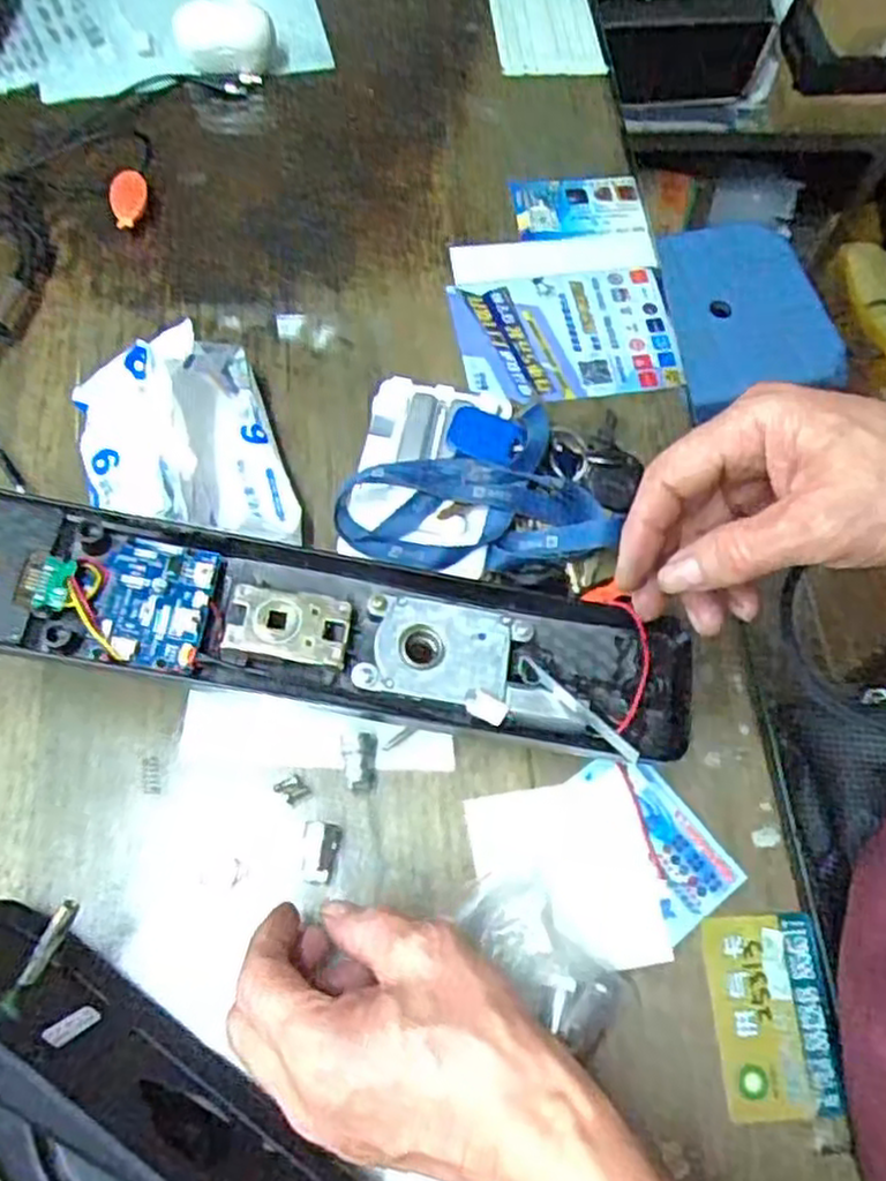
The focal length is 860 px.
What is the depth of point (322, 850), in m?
0.397
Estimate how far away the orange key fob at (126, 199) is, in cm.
55.2
